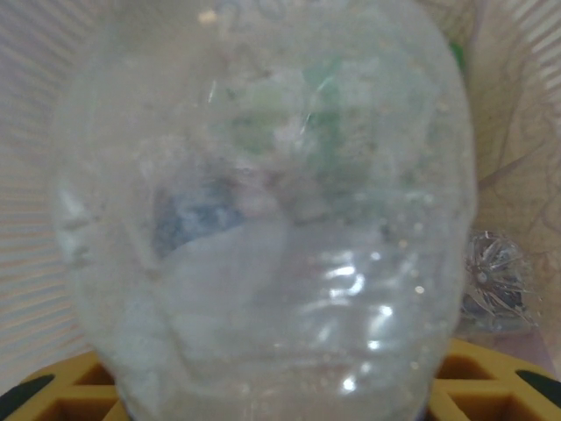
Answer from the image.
> Could you estimate how far the spot at pixel column 486, row 74 is from the camera?
[A] 182 mm
[B] 99 mm
A
> Please estimate how far the spot at pixel column 486, row 74 lies from the spot at pixel column 486, row 355.
[A] 168 mm
[B] 81 mm
A
> How far away does the spot at pixel column 486, row 355 sit from the point where this was shot?
[A] 10 mm
[B] 36 mm
[C] 68 mm
[D] 19 mm
C
> Could you tell me how far apart the spot at pixel column 542, row 231 and the spot at pixel column 538, row 86 really are?
[A] 38 mm
[B] 67 mm
[C] 118 mm
B
